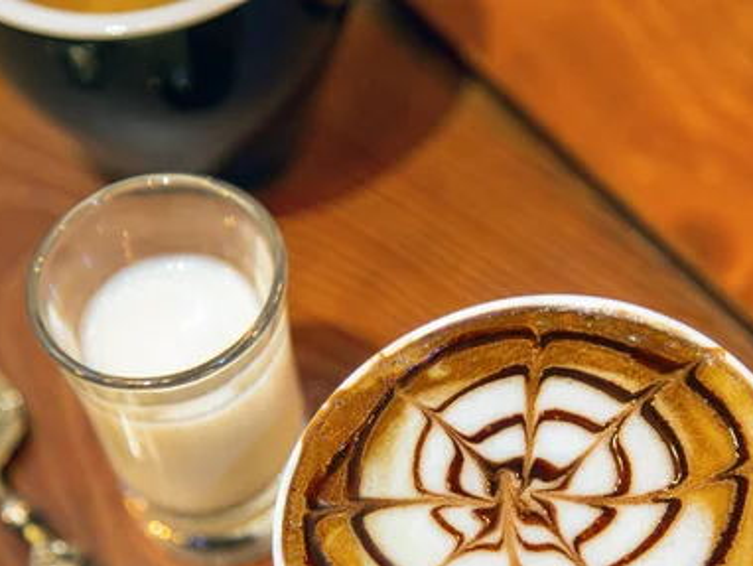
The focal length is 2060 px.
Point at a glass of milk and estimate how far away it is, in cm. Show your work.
Position in the image: (178, 353)
Edge pixels: (131, 180), (233, 563)
Size in pixels = √((233 - 131)² + (563 - 180)²) = 396 px
Real size ≈ 8.2 cm
Distance = focal length × real size / size in pixels = 2060 × 8.2 / 396 = 42.7 cm
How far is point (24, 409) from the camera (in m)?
0.450
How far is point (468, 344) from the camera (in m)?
0.387
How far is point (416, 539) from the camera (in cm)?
36.6
